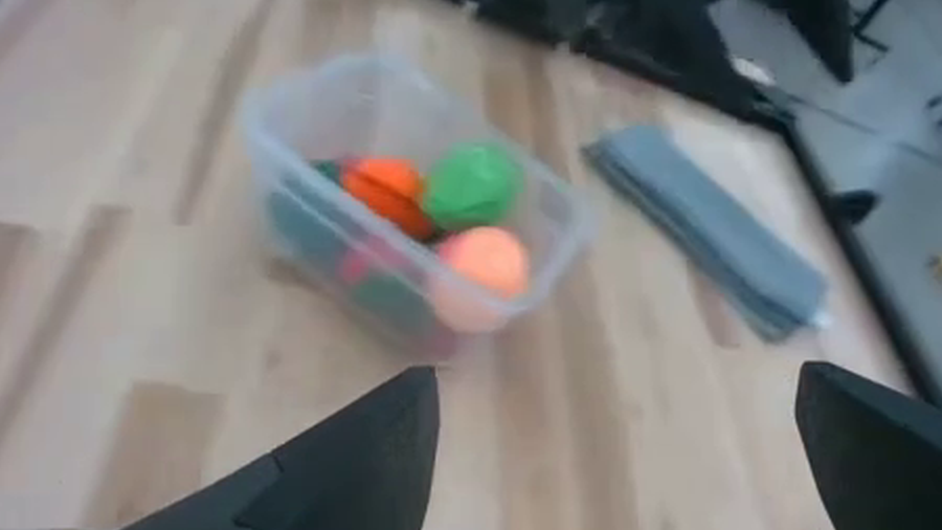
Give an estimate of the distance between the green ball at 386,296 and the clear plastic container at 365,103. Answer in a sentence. From the green ball at 386,296 to the clear plastic container at 365,103 it is 13.0 centimeters.
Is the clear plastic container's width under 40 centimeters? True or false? True
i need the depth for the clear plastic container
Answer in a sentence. The camera is separated from the clear plastic container by 41.1 centimeters.
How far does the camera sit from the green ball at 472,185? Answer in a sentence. The z-distance from the camera to the green ball at 472,185 is 36.2 centimeters.
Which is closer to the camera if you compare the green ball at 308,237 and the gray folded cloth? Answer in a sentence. When the green ball at 308,237 and the gray folded cloth are compared by distance to the camera, the closer is the green ball.
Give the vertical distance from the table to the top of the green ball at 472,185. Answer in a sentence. Measured up from the table, the highest point of the green ball at 472,185 is at 9.1 centimeters.
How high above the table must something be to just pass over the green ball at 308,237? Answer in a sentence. The top of the green ball at 308,237 is 5.4 centimeters above the table.
